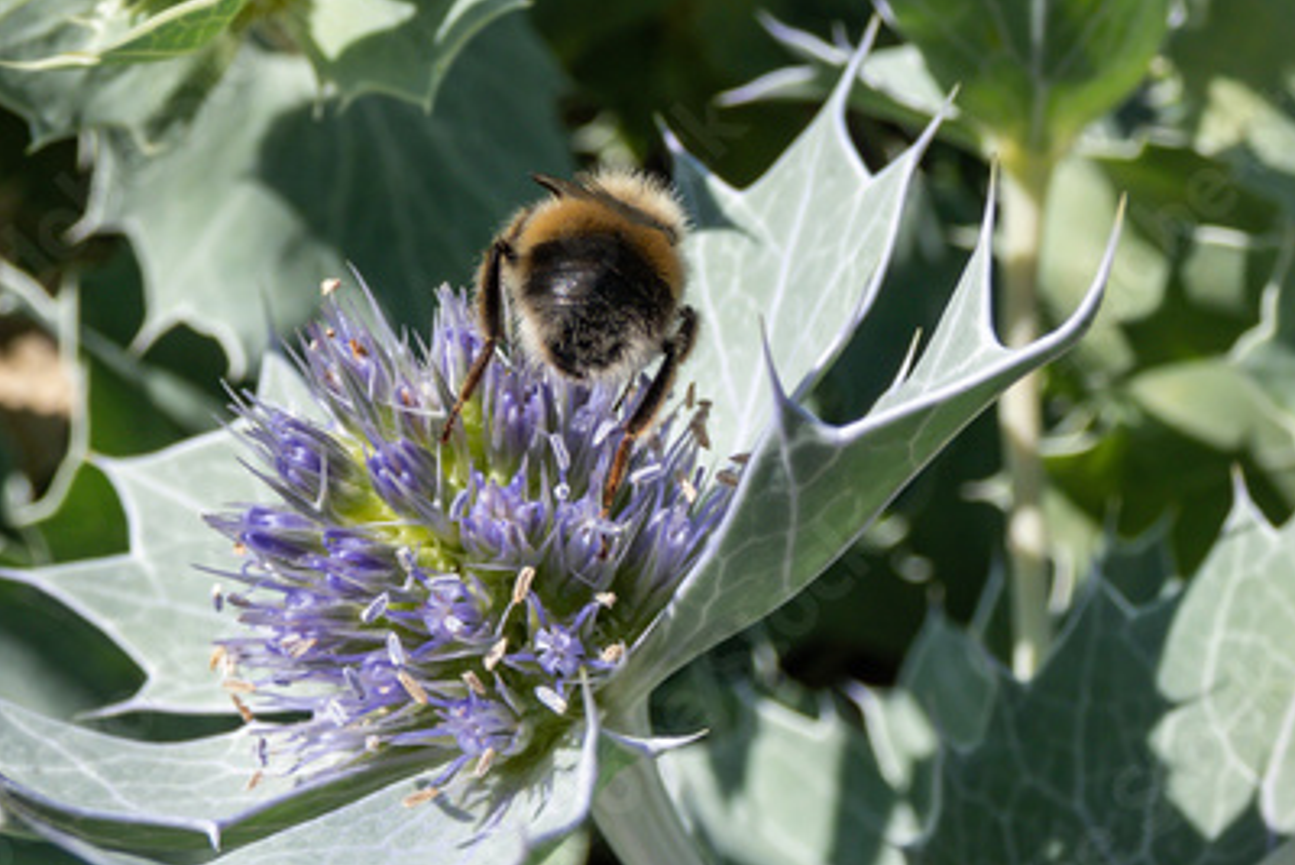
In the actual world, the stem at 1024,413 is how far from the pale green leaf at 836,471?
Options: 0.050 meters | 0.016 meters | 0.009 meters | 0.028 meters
0.050 meters
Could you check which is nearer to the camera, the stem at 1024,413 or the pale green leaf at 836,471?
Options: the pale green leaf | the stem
the pale green leaf
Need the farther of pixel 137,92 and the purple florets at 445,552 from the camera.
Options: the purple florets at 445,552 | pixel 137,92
pixel 137,92
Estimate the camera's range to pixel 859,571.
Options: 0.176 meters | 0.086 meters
0.176 meters
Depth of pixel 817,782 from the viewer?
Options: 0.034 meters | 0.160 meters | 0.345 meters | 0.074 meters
0.160 meters
